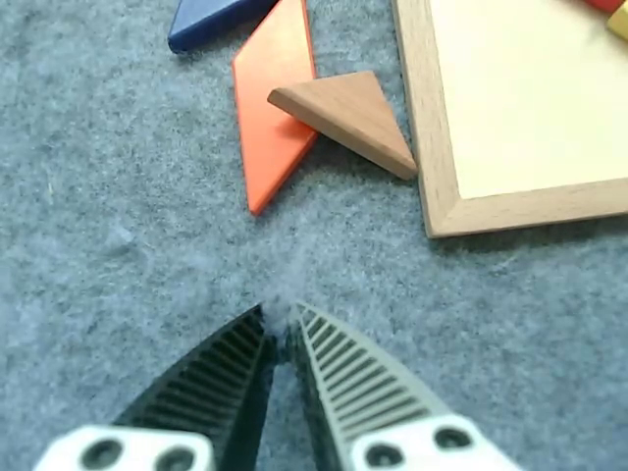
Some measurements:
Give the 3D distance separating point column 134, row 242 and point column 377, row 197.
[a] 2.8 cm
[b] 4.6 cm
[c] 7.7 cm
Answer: c
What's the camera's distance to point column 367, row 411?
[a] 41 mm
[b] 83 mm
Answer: b
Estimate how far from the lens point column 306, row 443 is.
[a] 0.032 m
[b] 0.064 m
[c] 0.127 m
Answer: c
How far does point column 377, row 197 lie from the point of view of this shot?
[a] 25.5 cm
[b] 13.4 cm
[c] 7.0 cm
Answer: b
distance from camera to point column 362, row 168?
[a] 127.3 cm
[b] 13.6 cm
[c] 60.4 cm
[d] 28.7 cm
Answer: b
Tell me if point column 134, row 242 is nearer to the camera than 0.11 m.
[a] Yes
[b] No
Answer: b
